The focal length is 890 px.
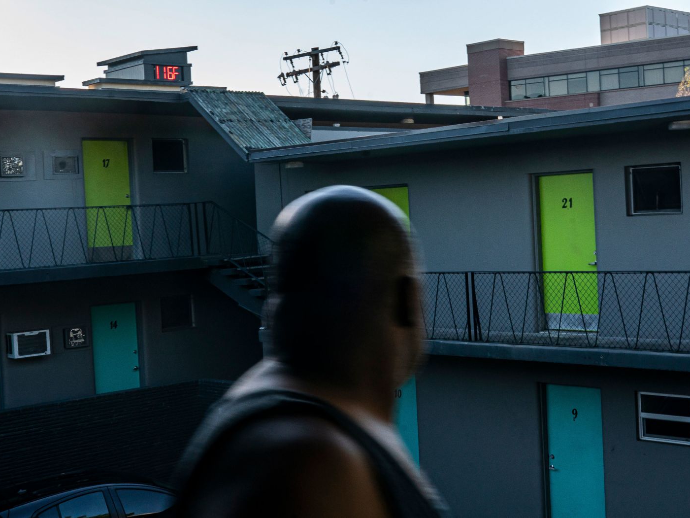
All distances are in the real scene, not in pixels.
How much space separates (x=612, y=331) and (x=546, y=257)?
6.12 ft

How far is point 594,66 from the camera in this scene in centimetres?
6466

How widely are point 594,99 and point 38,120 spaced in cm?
5170

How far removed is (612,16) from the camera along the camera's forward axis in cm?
7235

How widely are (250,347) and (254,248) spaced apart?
3023 mm

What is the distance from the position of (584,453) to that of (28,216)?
12822 millimetres

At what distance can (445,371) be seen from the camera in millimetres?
17035

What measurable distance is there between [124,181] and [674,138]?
42.8 feet

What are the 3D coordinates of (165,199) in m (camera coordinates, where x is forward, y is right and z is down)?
(22.16, -4.45, -1.47)

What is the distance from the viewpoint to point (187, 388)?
20.6 meters

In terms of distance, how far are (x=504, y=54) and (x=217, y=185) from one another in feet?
164

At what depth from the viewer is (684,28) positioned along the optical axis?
79496 mm

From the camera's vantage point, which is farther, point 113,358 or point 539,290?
point 113,358

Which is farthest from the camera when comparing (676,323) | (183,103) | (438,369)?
(183,103)

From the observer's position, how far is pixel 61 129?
2057 cm

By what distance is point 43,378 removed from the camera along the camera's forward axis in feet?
66.8

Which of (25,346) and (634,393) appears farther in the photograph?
(25,346)

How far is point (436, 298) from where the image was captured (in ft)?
57.4

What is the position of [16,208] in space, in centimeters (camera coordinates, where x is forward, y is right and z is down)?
(1969, -724, -111)

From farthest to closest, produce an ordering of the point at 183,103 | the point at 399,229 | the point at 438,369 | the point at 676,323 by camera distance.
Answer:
the point at 183,103 > the point at 438,369 > the point at 676,323 > the point at 399,229

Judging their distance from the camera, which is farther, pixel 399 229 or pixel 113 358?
pixel 113 358

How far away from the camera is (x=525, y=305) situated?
16256 millimetres

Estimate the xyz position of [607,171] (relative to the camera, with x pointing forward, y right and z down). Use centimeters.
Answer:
(1495, 440, -147)
